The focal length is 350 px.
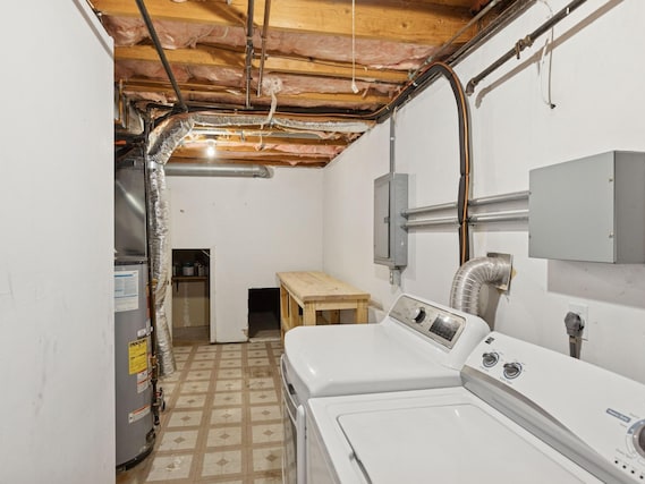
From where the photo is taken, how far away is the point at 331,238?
4.36 m

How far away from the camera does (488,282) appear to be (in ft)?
4.97

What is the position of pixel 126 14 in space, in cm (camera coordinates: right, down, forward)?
(-85, -99, 150)

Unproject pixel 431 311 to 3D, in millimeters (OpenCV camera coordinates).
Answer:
(479, 306, 1590)

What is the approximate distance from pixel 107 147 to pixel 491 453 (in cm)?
172

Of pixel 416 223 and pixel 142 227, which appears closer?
pixel 416 223

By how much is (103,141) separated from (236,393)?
2.44m

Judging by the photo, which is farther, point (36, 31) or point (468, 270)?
point (468, 270)

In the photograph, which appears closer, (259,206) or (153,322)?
(153,322)

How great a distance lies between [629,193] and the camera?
0.97 metres

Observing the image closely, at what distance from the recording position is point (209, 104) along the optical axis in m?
2.60

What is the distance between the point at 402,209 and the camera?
231 cm

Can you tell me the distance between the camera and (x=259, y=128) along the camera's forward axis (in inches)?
118

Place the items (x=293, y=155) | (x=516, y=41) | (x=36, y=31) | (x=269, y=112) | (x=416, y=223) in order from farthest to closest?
(x=293, y=155)
(x=269, y=112)
(x=416, y=223)
(x=516, y=41)
(x=36, y=31)

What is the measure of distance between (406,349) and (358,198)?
1989 millimetres

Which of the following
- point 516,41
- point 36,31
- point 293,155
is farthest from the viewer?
point 293,155

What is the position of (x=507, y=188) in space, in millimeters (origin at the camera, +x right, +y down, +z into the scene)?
(752, -218, 1480)

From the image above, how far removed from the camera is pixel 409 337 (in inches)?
63.8

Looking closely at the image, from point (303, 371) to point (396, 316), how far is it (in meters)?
0.68

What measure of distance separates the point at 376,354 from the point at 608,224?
0.89 m

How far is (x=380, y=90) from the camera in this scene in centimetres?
247

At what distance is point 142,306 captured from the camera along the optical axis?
2.17 meters

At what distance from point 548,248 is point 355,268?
7.61 feet
